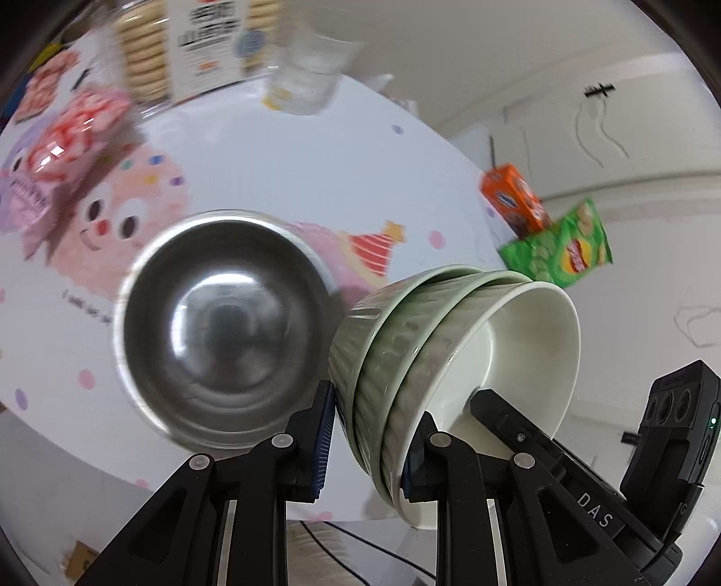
The depth of the orange box at (x=516, y=203) is 34.8 cm.
Comparing the round white table at (x=315, y=149) with the green chip bag at (x=563, y=248), the nearer to the camera is the round white table.
The empty steel bowl at (x=225, y=325) appears at a camera distance of 22.2 cm.
